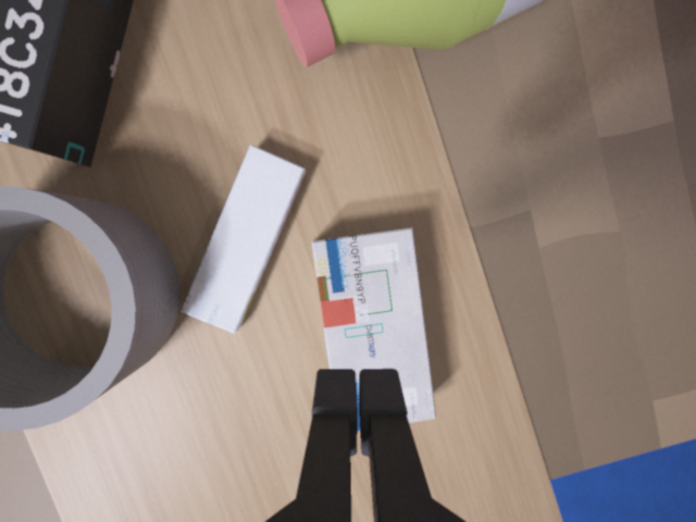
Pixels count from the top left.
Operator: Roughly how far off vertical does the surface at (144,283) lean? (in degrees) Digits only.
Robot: 0
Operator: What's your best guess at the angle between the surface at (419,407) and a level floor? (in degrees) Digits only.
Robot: 0
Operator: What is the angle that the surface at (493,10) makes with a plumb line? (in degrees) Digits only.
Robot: 16
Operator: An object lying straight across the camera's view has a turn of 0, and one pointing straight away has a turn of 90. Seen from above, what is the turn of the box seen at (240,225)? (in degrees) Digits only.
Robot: 67
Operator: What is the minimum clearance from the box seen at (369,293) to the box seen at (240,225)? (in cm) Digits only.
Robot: 1.7
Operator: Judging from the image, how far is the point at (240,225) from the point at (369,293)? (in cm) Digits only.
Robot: 6.9
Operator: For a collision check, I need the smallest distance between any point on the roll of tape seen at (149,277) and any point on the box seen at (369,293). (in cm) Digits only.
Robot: 7.0
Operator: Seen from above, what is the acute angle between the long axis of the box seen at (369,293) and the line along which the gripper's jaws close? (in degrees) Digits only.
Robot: 82
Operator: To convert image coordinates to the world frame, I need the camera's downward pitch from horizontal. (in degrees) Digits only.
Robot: 85
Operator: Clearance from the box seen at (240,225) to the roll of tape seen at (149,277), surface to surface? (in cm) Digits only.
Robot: 0.5
